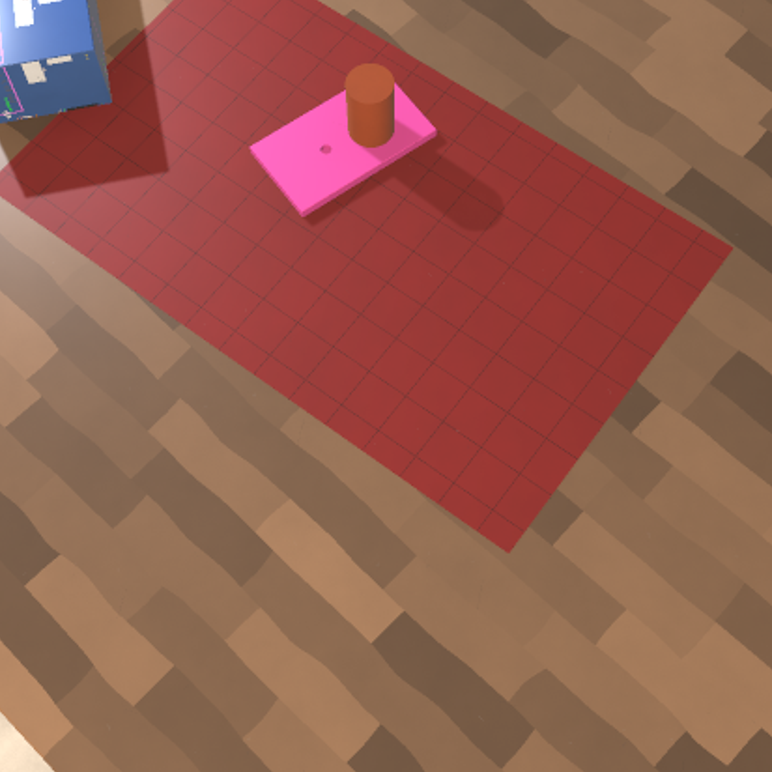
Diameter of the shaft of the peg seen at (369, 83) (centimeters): 4 cm
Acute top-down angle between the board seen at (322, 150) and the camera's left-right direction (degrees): 35°
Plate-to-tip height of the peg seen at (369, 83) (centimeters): 6 cm
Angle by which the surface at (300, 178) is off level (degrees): 0°
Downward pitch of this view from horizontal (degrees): 66°
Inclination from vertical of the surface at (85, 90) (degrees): 0°
